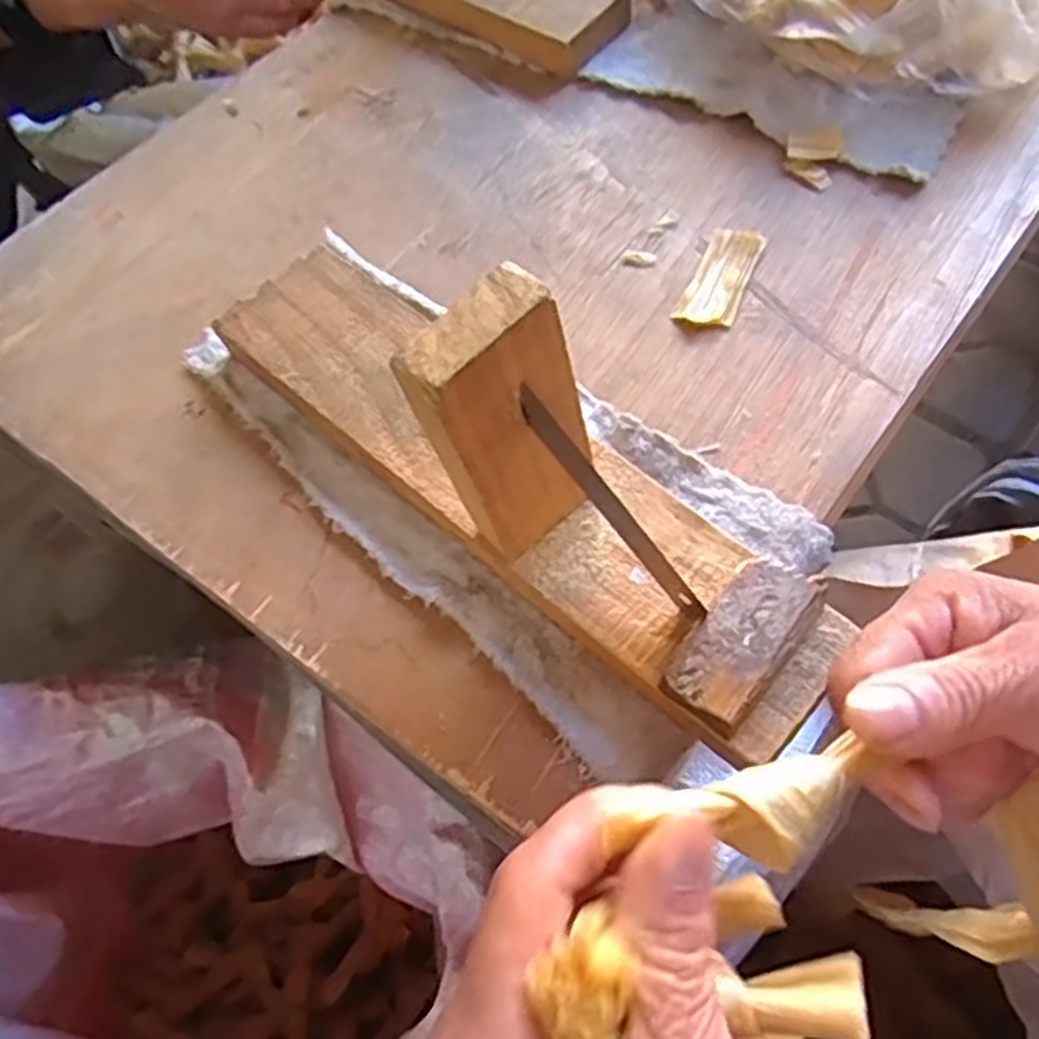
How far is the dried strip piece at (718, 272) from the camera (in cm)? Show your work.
Opposite edges: (747, 230), (696, 328)
Real size ≈ 4.9 cm
Size in the image = √((747 - 696)² + (328 - 230)²) = 110 px
Focal length ≈ 880 px
Distance = focal length × real size / size in the image = 880 × 4.9 / 110 = 39.2 cm
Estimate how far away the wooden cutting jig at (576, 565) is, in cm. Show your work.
Opposite edges: (295, 259), (817, 699)
Real size ≈ 22.2 cm
Size in the image = √((817 - 295)² + (699 - 259)²) = 683 px
Distance = focal length × real size / size in the image = 880 × 22.2 / 683 = 28.6 cm
